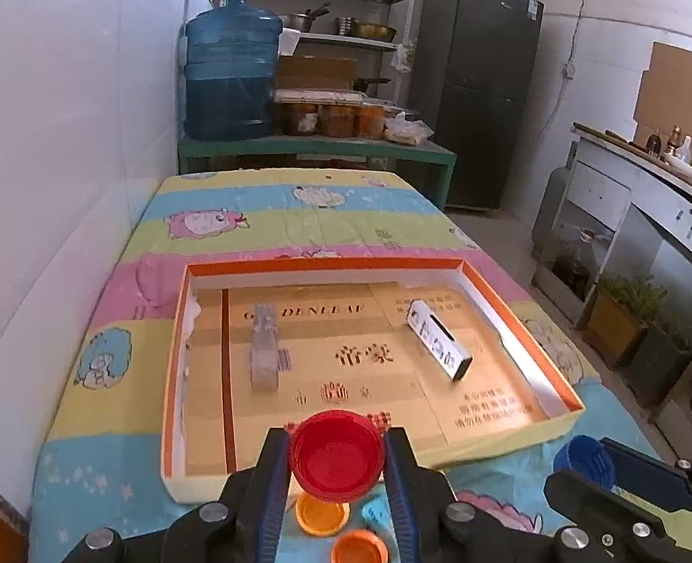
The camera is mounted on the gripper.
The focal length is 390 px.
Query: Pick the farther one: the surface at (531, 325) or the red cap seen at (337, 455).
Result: surface at (531, 325)
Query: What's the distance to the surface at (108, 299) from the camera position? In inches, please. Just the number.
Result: 13.5
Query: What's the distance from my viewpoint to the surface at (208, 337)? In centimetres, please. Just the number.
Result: 30.7
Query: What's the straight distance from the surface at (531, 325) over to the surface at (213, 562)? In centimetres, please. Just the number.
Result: 40.7
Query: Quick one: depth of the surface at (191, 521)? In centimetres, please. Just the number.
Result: 6.7
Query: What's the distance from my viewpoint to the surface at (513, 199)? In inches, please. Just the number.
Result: 91.6
